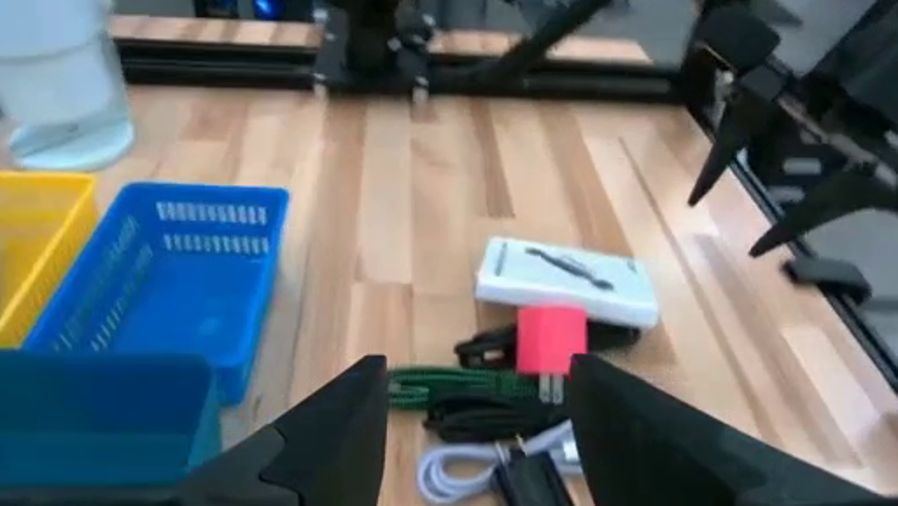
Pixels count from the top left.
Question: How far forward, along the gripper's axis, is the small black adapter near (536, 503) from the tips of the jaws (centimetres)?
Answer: Estimated 12.4 centimetres.

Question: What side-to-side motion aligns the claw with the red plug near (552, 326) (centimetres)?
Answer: Something like 5.7 centimetres to the right.

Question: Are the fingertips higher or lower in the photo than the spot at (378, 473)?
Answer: In the photo, the fingertips appear higher than the spot at (378, 473).

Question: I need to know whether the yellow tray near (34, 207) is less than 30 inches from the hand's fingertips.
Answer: yes

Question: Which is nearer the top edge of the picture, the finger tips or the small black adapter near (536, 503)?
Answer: The finger tips are nearer the top of the picture than the small black adapter near (536, 503).

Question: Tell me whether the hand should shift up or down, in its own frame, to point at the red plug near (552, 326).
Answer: For pointing at the red plug near (552, 326), the required vertical shift in the gripper's frame is down.

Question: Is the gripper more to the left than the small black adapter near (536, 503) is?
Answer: yes

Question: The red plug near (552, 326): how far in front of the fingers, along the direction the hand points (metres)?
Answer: The red plug near (552, 326): 0.198 metres.

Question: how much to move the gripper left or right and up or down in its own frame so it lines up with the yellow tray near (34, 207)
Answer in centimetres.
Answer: You'd move 28.9 centimetres to the left and 2.9 centimetres down.

